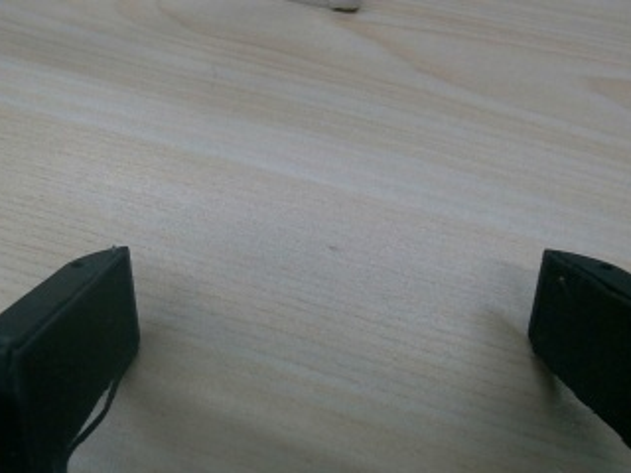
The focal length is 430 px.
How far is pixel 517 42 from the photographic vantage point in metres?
0.151

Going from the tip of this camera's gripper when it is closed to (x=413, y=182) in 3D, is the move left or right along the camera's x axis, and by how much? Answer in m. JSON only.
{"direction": "right", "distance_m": 0.024}

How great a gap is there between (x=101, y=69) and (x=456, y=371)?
0.137 metres

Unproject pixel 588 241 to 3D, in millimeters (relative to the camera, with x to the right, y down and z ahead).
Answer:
(72, 1, 116)

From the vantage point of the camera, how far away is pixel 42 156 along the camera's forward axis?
118 mm

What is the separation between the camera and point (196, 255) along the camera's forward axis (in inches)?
4.22

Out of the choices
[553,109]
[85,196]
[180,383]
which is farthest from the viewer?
[553,109]

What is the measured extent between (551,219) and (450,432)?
0.063 metres

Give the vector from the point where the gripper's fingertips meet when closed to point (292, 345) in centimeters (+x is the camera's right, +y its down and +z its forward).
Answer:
(-0.9, 1.9, -1.4)

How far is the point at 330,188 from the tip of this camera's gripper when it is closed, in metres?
0.021

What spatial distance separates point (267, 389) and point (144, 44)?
11.9 centimetres

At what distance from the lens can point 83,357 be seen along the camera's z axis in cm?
6.4

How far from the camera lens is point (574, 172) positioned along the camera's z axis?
0.126 metres

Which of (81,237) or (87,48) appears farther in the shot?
(87,48)

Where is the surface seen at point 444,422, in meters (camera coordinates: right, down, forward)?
(0.028, 0.040, 0.093)

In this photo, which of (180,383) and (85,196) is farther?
(85,196)

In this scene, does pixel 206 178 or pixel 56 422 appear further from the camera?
pixel 206 178

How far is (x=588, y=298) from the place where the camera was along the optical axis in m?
0.073

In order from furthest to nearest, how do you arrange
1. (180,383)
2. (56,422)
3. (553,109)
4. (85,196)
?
(553,109) → (85,196) → (180,383) → (56,422)

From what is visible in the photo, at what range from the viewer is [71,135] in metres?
0.122

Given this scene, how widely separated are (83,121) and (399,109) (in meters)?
0.096

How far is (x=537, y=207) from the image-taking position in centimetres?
11.9

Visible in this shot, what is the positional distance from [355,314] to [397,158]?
4.8cm

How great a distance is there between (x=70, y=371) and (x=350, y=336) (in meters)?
0.059

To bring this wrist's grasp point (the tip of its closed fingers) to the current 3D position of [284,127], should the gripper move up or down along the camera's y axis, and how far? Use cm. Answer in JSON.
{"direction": "up", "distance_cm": 3.9}

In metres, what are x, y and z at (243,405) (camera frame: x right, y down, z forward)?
(-0.016, 0.036, 0.092)

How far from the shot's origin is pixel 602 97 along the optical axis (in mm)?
140
